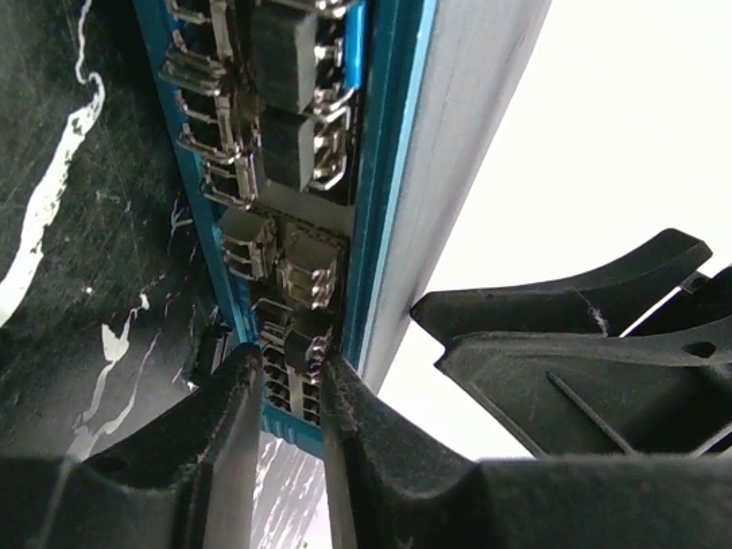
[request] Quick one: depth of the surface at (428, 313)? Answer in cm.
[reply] I'd say 23.1 centimetres.
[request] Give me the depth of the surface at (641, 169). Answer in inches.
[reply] 28.3 inches, roughly.
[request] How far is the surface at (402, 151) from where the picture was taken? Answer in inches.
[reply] Estimated at 3.6 inches.
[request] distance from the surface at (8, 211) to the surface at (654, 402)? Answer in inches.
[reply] Roughly 8.1 inches in a straight line.
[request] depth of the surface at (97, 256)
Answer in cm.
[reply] The depth is 9.5 centimetres.
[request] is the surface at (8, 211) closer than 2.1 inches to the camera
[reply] No
